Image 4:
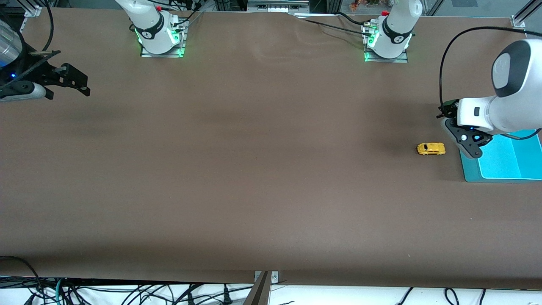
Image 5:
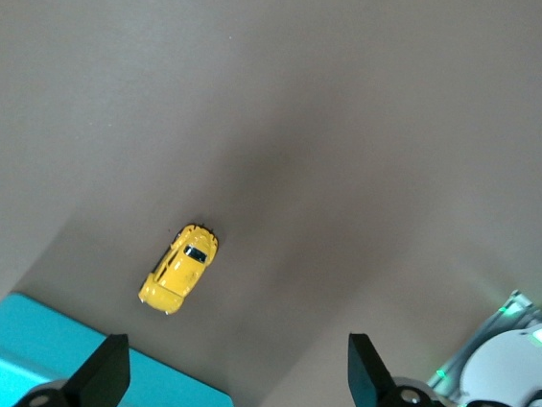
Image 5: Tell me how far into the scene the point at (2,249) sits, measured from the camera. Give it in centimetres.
37.7 cm
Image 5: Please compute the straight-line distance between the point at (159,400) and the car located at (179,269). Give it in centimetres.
14.3 cm
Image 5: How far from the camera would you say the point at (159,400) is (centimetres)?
39.2 cm
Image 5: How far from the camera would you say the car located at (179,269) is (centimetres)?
38.6 cm
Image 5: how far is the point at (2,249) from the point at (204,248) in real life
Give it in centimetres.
20.8 cm
